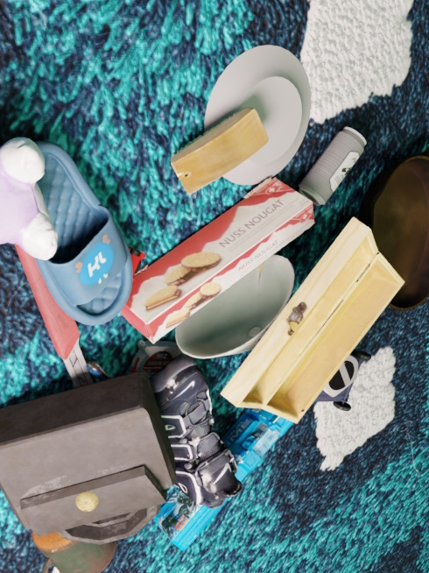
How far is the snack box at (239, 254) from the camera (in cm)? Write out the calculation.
Opposite edges: (128, 323), (301, 194)
Real size parallel to the image plane ≈ 26.7 cm
Size in the image = √((301 − 128)² + (323 − 194)²) = 216 px
Focal length ≈ 800 px
Distance = focal length × real size / size in the image = 800 × 26.7 / 216 = 98.9 cm
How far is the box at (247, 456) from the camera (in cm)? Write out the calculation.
Opposite edges: (274, 414), (169, 540)
Real size parallel to the image plane ≈ 24.6 cm
Size in the image = √((274 − 169)² + (540 − 414)²) = 164 px
Distance = focal length × real size / size in the image = 800 × 24.6 / 164 = 120.0 cm
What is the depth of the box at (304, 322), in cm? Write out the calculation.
Opposite edges: (371, 230), (237, 407)
Real size parallel to the image plane ≈ 27.7 cm
Size in the image = √((371 − 237)² + (407 − 230)²) = 222 px
Distance = focal length × real size / size in the image = 800 × 27.7 / 222 = 99.8 cm
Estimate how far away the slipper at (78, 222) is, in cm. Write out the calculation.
Opposite edges: (37, 144), (116, 315)
Real size parallel to the image plane ≈ 19.6 cm
Size in the image = √((116 − 37)² + (315 − 144)²) = 188 px
Distance = focal length × real size / size in the image = 800 × 19.6 / 188 = 83.4 cm
